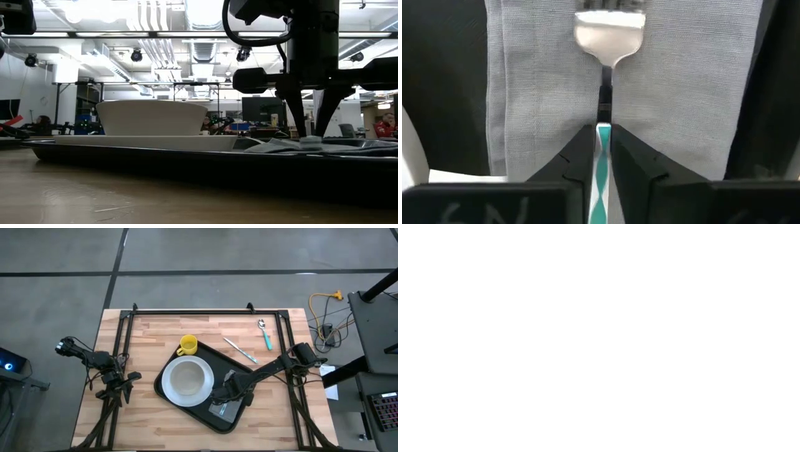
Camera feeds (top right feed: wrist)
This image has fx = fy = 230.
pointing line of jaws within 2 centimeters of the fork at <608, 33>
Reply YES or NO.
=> NO
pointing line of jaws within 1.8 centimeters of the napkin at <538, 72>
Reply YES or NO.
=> NO
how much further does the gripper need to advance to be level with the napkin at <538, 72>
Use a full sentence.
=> In the pointing direction, the distance still to close between the jaws and the napkin at <538, 72> is 1.1 centimeters.
